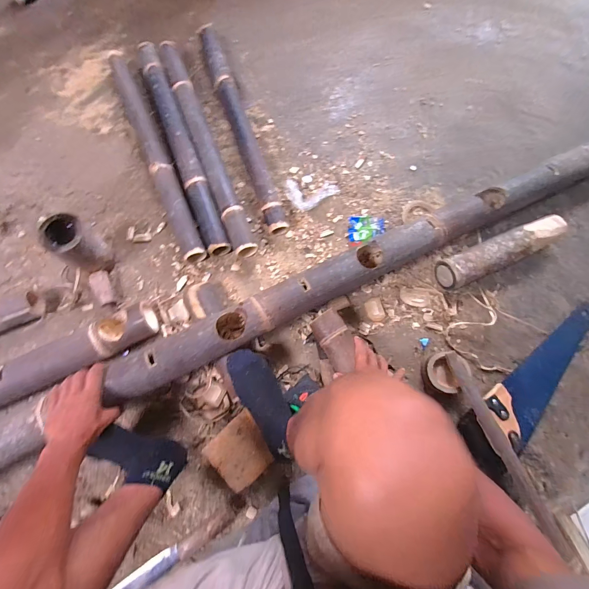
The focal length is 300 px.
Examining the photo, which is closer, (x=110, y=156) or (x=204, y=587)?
(x=204, y=587)

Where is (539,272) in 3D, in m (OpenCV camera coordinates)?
(0.609, -0.056, 0.764)

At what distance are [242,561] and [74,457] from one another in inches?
11.27

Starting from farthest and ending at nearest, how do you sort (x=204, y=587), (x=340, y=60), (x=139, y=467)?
(x=340, y=60) > (x=139, y=467) > (x=204, y=587)

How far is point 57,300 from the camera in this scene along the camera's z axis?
28.74 inches

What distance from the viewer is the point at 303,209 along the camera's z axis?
0.785 meters

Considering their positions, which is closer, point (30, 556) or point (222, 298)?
point (30, 556)

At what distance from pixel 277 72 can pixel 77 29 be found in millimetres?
697

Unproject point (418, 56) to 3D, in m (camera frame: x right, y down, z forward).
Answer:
(0.395, -0.763, 0.955)

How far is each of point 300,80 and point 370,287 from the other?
708 mm

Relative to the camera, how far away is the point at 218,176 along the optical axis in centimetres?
77.1

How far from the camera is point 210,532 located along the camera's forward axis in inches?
22.85

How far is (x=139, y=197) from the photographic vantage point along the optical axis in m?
0.799

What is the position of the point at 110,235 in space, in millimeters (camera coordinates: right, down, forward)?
(-485, -157, 768)

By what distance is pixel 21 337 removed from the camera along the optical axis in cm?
70.2

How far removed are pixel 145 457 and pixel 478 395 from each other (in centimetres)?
67.2

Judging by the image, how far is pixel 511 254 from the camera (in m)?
0.707

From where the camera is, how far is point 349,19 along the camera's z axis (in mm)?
996

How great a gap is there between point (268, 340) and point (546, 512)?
0.611m

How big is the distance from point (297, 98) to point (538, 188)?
71.3cm

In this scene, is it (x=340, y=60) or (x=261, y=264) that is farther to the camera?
(x=340, y=60)

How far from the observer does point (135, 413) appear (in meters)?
0.684

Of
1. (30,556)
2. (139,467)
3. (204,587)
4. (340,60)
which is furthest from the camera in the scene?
(340,60)
